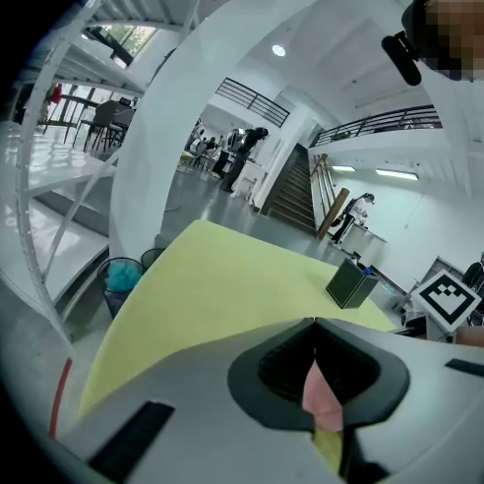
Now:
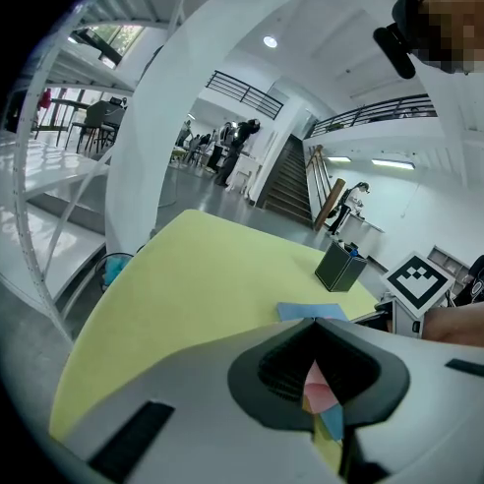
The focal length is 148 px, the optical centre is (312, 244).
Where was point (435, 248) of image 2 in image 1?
[438, 259]
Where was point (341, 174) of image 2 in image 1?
[345, 183]
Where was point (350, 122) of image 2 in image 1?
[355, 132]
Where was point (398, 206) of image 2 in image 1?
[402, 216]
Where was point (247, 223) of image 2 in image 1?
[252, 231]
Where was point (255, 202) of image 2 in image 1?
[259, 208]
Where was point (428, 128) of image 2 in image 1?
[433, 139]
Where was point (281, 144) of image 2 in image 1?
[288, 152]
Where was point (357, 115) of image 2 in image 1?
[362, 125]
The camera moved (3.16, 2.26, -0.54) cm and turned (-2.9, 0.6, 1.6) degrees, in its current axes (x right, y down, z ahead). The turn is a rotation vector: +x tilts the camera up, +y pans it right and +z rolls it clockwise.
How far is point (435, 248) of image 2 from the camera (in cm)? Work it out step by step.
Same point in image 1: (438, 259)
Lens distortion: too large to triangulate
Depth ≈ 241.0 cm
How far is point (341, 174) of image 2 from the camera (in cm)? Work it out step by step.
Same point in image 1: (345, 183)
Lens distortion: small
With the camera's turn undone = (345, 183) rotated by (2.9, -0.6, -1.6) degrees = (342, 173)
Shift in x = 342 − 341 = 1 px, too small to triangulate
Depth ≈ 458.3 cm
